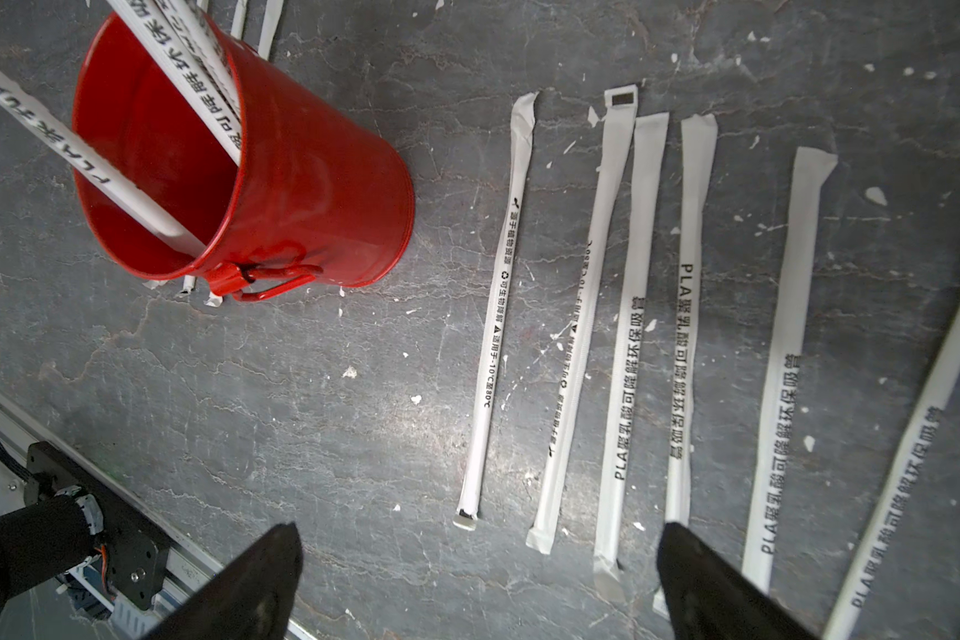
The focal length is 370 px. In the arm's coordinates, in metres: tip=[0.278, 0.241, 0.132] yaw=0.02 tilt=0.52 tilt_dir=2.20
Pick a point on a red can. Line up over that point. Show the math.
Red can: pixel (303, 216)
Spot straight below the gripper: (552, 418)
Error right in the image ≈ -0.091 m
Error up in the image ≈ 0.091 m
Image right, in the arm's axes = (cos(yaw), sin(yaw)) = (cos(0.02), sin(0.02)) = (1.000, 0.020)
Image up, in the arm's axes = (-sin(yaw), cos(yaw)) = (-0.020, 1.000)
Move = error right · image right + error up · image up = -0.091 · (1.000, 0.020) + 0.091 · (-0.020, 1.000) = (-0.093, 0.089) m
Goal = tip + move = (0.278, 0.241) + (-0.093, 0.089) = (0.185, 0.330) m
Length of the move = √((-0.093)² + 0.089²) = 0.129 m
Already lined up (within 0.02 m)? 0.129 ≥ 0.02, so no
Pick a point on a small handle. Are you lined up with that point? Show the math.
Small handle: pixel (303, 274)
Spot straight below the gripper: (552, 418)
Error right in the image ≈ -0.109 m
Error up in the image ≈ 0.070 m
Image right, in the arm's axes = (cos(yaw), sin(yaw)) = (cos(0.02), sin(0.02)) = (1.000, 0.020)
Image up, in the arm's axes = (-sin(yaw), cos(yaw)) = (-0.020, 1.000)
Move = error right · image right + error up · image up = -0.109 · (1.000, 0.020) + 0.070 · (-0.020, 1.000) = (-0.110, 0.068) m
Goal = tip + move = (0.278, 0.241) + (-0.110, 0.068) = (0.168, 0.309) m
Length of the move = √((-0.110)² + 0.068²) = 0.129 m
Lined up (within 0.02 m)? 0.129 ≥ 0.02, so no
